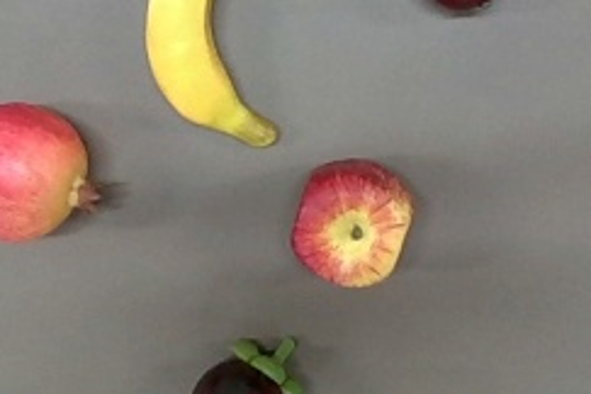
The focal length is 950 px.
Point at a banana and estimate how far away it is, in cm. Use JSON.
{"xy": [193, 76], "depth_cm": 52.3}
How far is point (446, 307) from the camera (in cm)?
57.2
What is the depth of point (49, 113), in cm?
53.5
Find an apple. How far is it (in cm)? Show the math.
Location: (353, 210)
Endpoints: (332, 281), (372, 161)
Apparent span = √((372 - 332)² + (281 - 161)²) = 126 px
Actual span ≈ 6.8 cm
Depth = focal length · actual span / apparent span = 950 · 6.8 / 126 = 51.3 cm
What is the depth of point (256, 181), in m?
0.564
